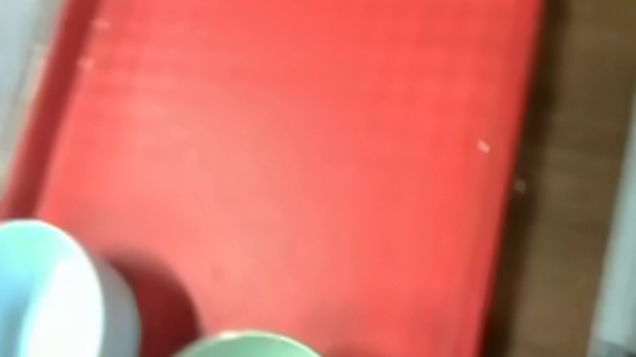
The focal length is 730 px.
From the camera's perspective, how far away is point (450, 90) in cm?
37.5

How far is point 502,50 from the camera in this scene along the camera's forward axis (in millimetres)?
369

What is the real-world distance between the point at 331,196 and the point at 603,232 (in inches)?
5.53

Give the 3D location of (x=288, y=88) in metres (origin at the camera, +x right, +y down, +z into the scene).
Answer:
(-0.014, -0.050, 0.417)

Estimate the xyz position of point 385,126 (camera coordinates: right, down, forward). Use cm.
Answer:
(3.7, -2.7, 38.6)

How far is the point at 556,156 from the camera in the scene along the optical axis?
13.57 inches

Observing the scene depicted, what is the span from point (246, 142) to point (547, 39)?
173 millimetres

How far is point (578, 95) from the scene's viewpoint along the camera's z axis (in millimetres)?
348

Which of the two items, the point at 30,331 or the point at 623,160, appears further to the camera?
the point at 30,331

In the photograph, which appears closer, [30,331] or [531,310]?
[531,310]

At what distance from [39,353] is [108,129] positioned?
5.37 inches

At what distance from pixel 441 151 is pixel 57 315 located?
0.24m

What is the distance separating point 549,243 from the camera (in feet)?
1.10

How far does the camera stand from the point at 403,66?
39.1 cm

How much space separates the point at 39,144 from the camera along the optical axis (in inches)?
18.60

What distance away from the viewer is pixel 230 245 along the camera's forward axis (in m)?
0.41

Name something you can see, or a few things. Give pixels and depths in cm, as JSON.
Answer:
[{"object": "pale-blue bowl", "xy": [21, 333], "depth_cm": 43.6}]

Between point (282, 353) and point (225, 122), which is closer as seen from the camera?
point (282, 353)
